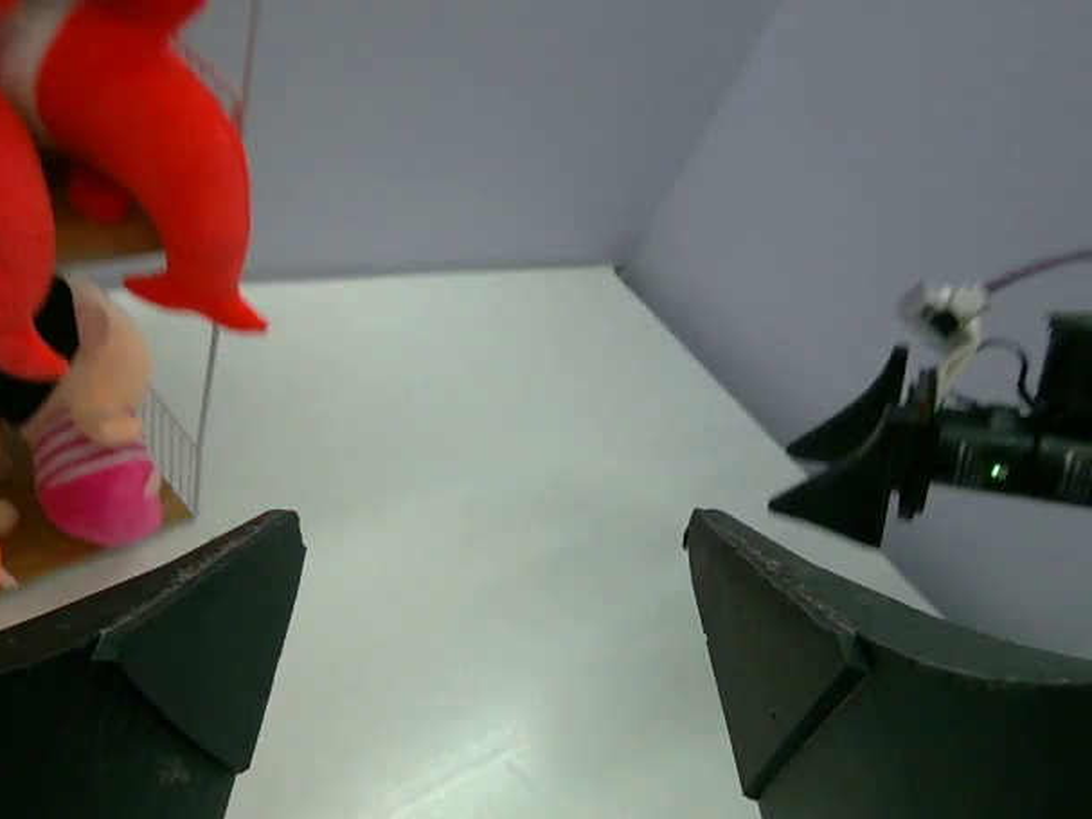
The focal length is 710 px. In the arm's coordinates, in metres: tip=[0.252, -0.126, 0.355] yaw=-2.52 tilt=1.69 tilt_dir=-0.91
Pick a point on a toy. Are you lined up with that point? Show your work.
Toy: at (94, 72)
Going straight down, the gripper lands: below the picture
Error right in the picture ≈ -0.162 m
Error up in the picture ≈ 0.205 m
Picture right, in the arm's axes = (cos(yaw), sin(yaw)) = (cos(-2.52), sin(-2.52)) = (-0.813, -0.582)
Picture up, in the arm's axes = (-sin(yaw), cos(yaw)) = (0.582, -0.813)
Move = error right × picture right + error up × picture up = -0.162 × (-0.813, -0.582) + 0.205 × (0.582, -0.813) = (0.251, -0.072) m
Target = tip + move = (0.252, -0.126) + (0.251, -0.072) = (0.503, -0.198) m
Distance to move = √(0.251² + (-0.072)²) = 0.261 m
Lined up (within 0.02 m)? 0.261 ≥ 0.02, so no
